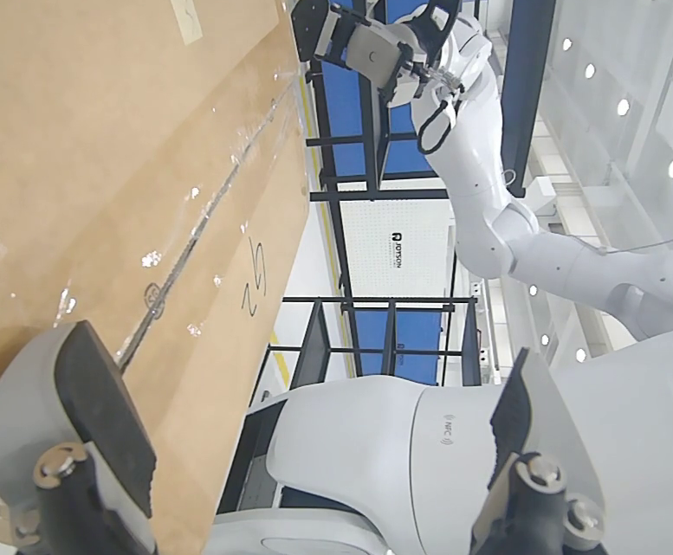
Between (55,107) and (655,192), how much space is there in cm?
573.3

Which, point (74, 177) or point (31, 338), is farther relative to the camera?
point (74, 177)

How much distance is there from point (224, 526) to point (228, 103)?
0.555 meters

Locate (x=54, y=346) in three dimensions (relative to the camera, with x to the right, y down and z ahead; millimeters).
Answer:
(-60, 14, 84)

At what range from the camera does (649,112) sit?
4554 mm

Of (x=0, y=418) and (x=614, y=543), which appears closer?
(x=0, y=418)

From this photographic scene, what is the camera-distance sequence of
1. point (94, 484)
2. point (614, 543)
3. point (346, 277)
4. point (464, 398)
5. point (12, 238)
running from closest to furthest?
1. point (94, 484)
2. point (12, 238)
3. point (614, 543)
4. point (464, 398)
5. point (346, 277)

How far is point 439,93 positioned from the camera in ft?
1.610

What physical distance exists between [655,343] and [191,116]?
48.7 cm

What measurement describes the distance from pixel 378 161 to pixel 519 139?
0.326 m

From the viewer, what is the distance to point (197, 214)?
0.173 m

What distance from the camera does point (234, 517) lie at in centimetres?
53.7

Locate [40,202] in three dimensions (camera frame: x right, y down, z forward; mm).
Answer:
(-72, -19, 99)

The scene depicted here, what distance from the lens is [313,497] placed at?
0.491 meters

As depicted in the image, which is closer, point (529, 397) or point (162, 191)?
point (529, 397)

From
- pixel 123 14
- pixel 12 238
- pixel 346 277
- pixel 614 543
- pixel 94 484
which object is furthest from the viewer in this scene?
pixel 346 277

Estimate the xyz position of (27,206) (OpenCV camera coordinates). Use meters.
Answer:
(-0.073, -0.017, 0.095)

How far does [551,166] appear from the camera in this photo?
5.528 meters

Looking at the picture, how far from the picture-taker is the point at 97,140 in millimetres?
119

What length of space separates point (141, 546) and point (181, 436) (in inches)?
3.75

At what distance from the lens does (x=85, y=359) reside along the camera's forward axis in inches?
3.44

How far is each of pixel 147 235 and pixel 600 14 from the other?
6.523 metres

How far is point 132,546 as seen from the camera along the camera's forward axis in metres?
0.063
